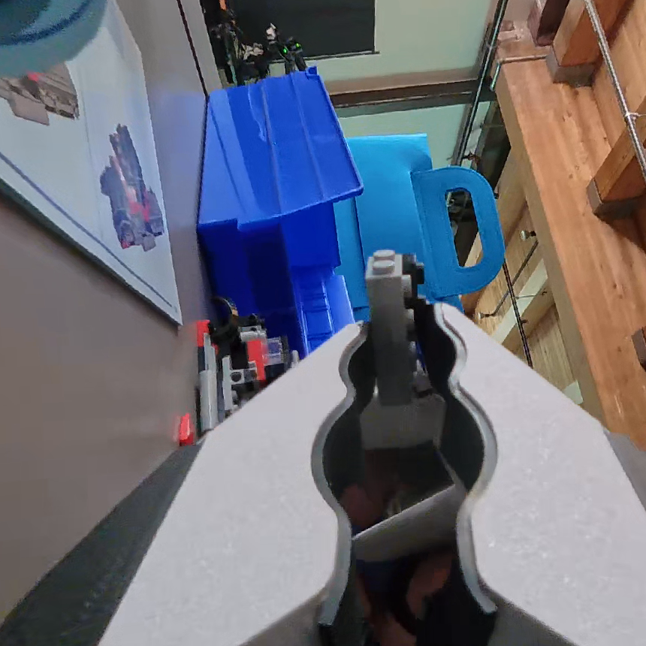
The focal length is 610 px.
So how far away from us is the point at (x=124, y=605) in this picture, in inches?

2.8 in

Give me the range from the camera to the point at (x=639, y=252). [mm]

4343 mm

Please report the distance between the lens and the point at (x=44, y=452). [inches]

5.0 in

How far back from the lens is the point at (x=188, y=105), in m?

0.461 m

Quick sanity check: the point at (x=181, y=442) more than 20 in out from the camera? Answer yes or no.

No

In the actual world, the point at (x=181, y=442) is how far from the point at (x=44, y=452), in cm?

11.2 cm

